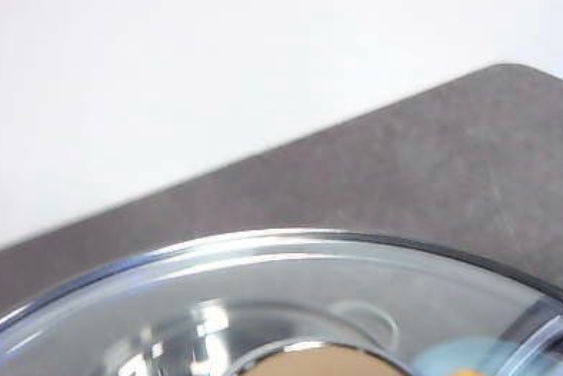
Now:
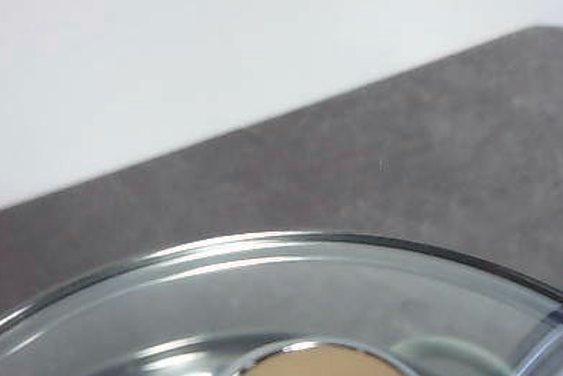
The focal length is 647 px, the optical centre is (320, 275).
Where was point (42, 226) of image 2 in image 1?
[113, 229]
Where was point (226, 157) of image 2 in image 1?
[244, 177]
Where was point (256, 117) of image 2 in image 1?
[267, 145]
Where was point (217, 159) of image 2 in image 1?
[238, 178]
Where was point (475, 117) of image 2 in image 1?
[435, 145]
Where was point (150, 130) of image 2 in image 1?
[189, 158]
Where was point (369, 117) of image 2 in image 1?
[354, 145]
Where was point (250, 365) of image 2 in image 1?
moved
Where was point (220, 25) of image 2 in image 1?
[240, 81]
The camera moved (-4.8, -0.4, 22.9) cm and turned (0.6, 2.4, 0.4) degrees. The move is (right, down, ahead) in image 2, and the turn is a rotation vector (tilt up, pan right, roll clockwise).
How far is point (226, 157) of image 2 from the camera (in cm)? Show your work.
Match in image 1: (244, 177)
Lens distortion: small
Without the rotation = (244, 177) rotated by (-0.6, -2.4, -0.4) degrees = (216, 184)
Disparity in y = 184 - 157 = 27 px
Pixels from centre = 184 - 275 = -91 px
Depth = (focal length · move down - pixels from centre · move ahead) / disparity = (647 · (-0.4) - (-91) · 22.9) / 27 = (-258.8 - (-2083.9)) / 27 = 1825.1 / 27 = 67.6 cm
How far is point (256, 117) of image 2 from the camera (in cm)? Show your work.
Match in image 1: (267, 145)
Lens distortion: small
Without the rotation = (267, 145) rotated by (-0.6, -2.4, -0.4) degrees = (239, 152)
Disparity in y = 152 - 117 = 35 px
Pixels from centre = 152 - 275 = -123 px
Depth = (focal length · move down - pixels from centre · move ahead) / disparity = (647 · (-0.4) - (-123) · 22.9) / 35 = (-258.8 - (-2816.7)) / 35 = 2557.9 / 35 = 73.1 cm
